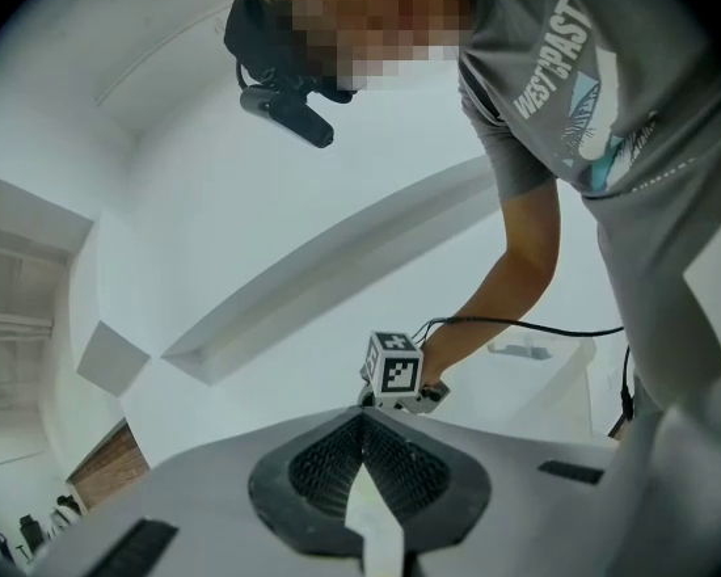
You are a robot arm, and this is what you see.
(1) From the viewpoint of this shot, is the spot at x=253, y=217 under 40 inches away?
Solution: yes
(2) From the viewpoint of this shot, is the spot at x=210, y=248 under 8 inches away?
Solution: no
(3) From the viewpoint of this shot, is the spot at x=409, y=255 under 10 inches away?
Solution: no
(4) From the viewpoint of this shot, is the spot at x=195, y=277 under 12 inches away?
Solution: no
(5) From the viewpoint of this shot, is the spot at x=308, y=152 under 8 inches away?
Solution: no
